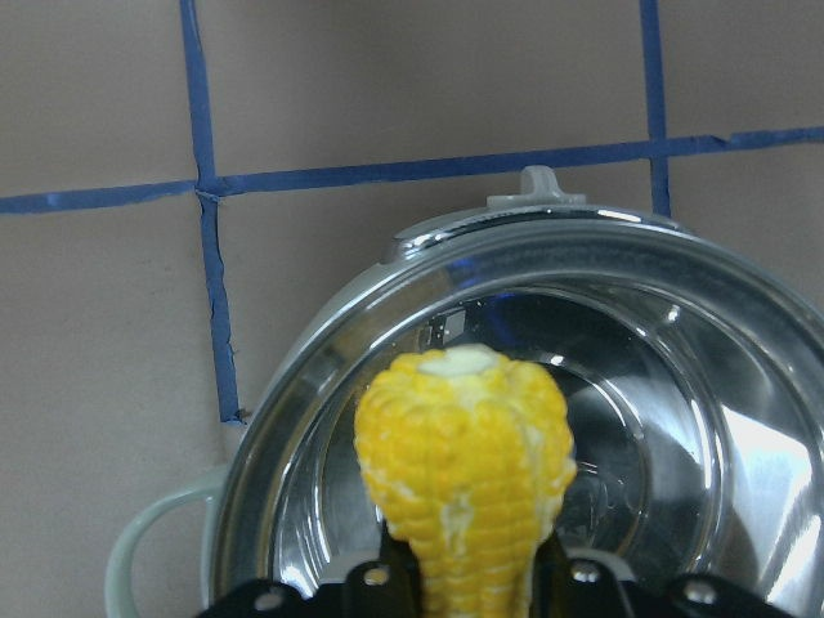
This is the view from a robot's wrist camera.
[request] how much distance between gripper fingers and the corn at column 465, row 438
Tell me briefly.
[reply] Roughly 52 mm.
